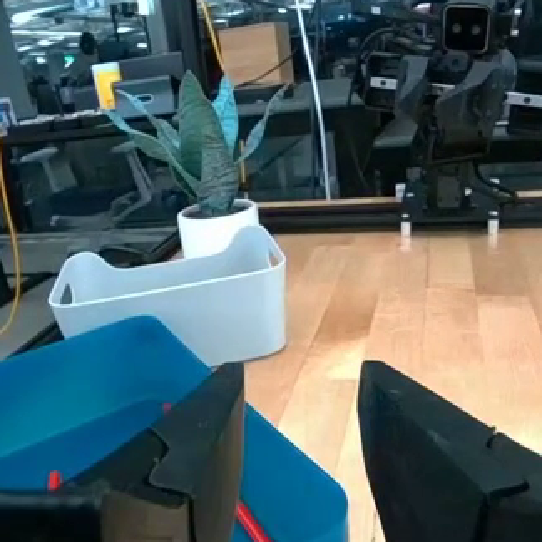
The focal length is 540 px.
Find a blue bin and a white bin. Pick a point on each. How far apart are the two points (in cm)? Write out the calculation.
Blue bin: at (22, 420), depth ≈ 38.7 cm
White bin: at (211, 295), depth ≈ 42.6 cm
Difference in the image plane ≈ 16.0 cm
Depth difference = 42.6 − 38.7 = 3.9 cm
Distance = √(difference in the image plane² + depth difference²) = √(16.0² + 3.9²) = 16.5 cm
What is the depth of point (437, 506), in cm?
7.1
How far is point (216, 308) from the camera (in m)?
0.432
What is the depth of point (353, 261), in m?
0.647
